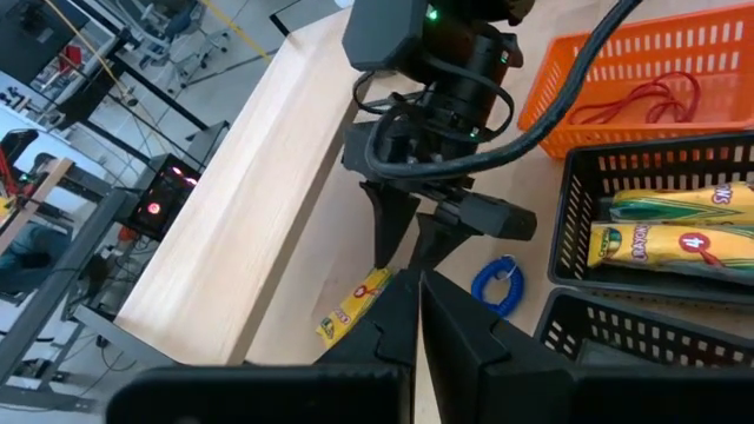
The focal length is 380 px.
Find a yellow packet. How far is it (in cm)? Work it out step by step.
Location: (336, 324)
Endpoints: (322, 338), (390, 272)
Span in pixels = sqrt((390 - 322)^2 + (338 - 272)^2) = 95 px
True span ≈ 9.7 cm
Distance from the camera = focal length * true span / span in pixels = 380 * 9.7 / 95 = 38.8 cm
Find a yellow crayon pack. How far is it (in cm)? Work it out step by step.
Location: (692, 251)
Endpoints: (670, 271), (671, 226)
Span in pixels = sqrt((671 - 670)^2 + (271 - 226)^2) = 45 px
True span ≈ 3.0 cm
Distance from the camera = focal length * true span / span in pixels = 380 * 3.0 / 45 = 25.3 cm
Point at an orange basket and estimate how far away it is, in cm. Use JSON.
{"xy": [695, 42], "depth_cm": 30.3}
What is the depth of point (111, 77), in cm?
240.0
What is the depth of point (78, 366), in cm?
251.9
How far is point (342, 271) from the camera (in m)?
0.436
